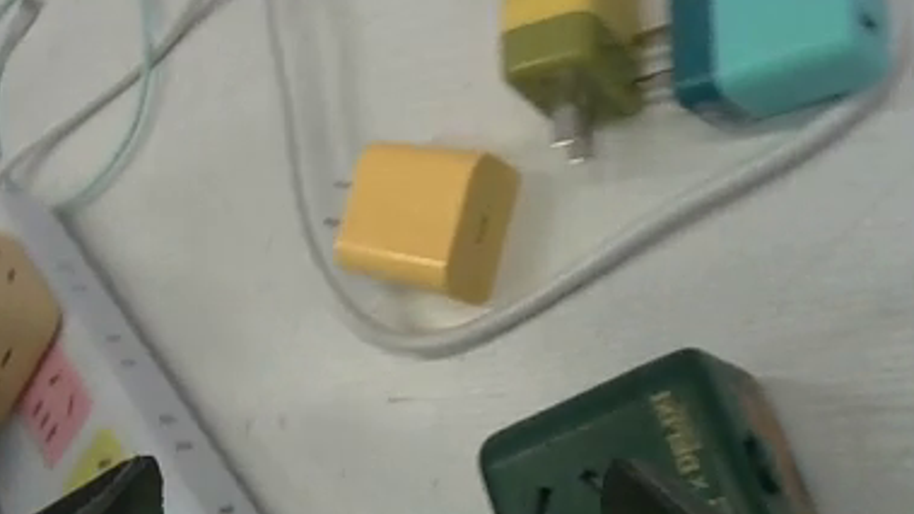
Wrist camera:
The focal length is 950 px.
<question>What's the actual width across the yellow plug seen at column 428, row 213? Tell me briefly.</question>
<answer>The yellow plug seen at column 428, row 213: about 5 cm.</answer>
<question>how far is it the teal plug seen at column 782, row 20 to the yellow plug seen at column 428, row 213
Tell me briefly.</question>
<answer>Best guess: 10 cm.</answer>
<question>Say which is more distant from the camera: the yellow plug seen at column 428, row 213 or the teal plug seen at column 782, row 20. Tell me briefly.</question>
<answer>I think the yellow plug.</answer>
